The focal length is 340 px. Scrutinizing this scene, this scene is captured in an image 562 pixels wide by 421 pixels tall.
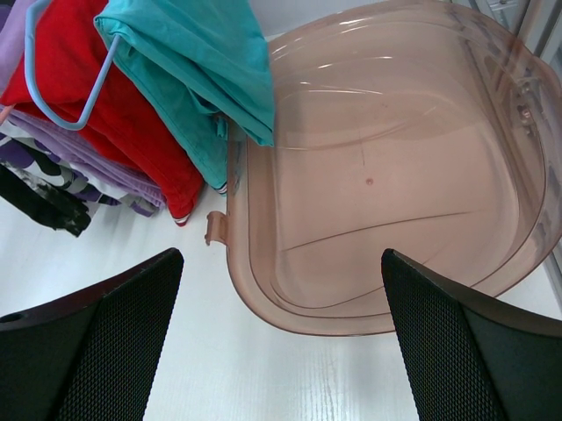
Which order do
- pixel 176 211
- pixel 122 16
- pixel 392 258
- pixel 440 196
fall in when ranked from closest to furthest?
1. pixel 392 258
2. pixel 122 16
3. pixel 440 196
4. pixel 176 211

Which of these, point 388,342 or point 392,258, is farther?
point 388,342

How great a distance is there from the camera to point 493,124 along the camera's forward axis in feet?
1.44

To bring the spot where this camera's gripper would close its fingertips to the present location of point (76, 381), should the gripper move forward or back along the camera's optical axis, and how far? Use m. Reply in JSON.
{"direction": "back", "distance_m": 0.074}

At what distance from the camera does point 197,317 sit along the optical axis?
0.45 metres

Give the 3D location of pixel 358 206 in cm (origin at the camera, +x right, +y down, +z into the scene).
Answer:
(9.8, -0.8, 45.5)

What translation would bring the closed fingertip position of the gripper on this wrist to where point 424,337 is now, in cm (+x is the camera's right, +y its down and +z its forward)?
(4.4, 2.2, -4.5)

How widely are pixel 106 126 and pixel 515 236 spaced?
0.44m

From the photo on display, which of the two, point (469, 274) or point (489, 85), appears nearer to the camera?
point (469, 274)

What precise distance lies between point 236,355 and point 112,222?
31.7cm

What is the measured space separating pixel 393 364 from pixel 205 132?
35.1 cm

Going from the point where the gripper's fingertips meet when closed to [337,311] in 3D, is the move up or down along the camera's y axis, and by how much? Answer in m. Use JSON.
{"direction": "down", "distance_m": 0.084}

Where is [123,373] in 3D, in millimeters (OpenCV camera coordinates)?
(-46, 46, 97)

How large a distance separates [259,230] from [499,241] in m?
0.28

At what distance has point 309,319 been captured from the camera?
1.015 ft

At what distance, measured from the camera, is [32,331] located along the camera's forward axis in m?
0.06

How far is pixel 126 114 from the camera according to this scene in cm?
32.0

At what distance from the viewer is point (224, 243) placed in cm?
36.4

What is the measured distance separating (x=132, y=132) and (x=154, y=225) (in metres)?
0.24

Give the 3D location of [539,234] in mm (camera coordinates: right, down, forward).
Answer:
(216, 19, 287)

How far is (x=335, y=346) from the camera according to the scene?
1.272 feet

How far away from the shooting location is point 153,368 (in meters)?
0.12

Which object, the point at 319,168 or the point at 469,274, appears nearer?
the point at 469,274

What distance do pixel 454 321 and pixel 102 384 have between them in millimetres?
91

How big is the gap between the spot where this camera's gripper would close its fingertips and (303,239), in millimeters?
307

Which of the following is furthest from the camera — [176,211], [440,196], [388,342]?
[176,211]

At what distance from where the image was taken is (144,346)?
11.1cm
